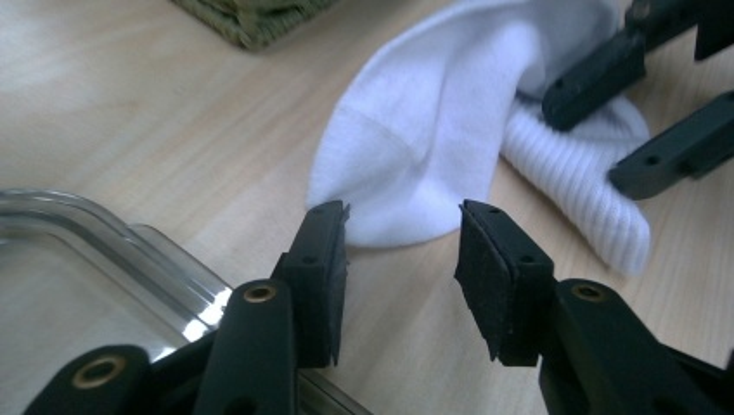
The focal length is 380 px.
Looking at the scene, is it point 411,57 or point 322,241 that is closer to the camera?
point 322,241

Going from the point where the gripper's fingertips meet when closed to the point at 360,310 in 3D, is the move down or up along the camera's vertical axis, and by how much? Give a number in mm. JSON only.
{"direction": "down", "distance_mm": 22}

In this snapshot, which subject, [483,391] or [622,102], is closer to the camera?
[483,391]

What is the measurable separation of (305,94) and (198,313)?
8.6cm

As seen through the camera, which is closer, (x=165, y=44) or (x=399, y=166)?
(x=399, y=166)

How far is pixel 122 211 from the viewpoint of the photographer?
10.5 centimetres

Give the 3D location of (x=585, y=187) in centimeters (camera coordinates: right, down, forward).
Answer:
(7.5, -0.7, 12.8)

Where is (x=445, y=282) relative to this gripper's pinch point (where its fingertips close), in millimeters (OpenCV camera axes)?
(15, 16, 5)

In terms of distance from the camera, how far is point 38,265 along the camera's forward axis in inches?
3.63

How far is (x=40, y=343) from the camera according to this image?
0.085m

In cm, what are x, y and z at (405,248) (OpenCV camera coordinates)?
(1.2, 1.2, 11.3)

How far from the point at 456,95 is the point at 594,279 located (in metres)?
0.083

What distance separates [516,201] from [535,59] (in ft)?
0.165

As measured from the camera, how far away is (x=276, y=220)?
0.115 meters

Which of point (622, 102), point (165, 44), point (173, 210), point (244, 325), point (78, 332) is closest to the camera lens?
point (244, 325)

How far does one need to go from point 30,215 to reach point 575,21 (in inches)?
6.95

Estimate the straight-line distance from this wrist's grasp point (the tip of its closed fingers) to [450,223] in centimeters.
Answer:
1.6

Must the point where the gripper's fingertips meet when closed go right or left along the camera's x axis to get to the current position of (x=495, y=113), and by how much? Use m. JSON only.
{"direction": "right", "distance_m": 0.031}

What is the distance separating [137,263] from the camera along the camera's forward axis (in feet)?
0.320

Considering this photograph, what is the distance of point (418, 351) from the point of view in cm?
10.7

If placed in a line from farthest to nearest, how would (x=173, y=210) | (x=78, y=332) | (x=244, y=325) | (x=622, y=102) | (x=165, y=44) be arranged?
(x=622, y=102)
(x=165, y=44)
(x=173, y=210)
(x=78, y=332)
(x=244, y=325)

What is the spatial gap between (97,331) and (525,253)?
98 millimetres

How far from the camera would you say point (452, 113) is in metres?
0.114

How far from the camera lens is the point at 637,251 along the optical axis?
0.408 ft

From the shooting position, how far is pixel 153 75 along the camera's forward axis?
12.9 cm

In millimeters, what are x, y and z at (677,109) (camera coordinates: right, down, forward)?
(165, -52, 198)

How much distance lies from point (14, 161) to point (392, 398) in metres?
0.123
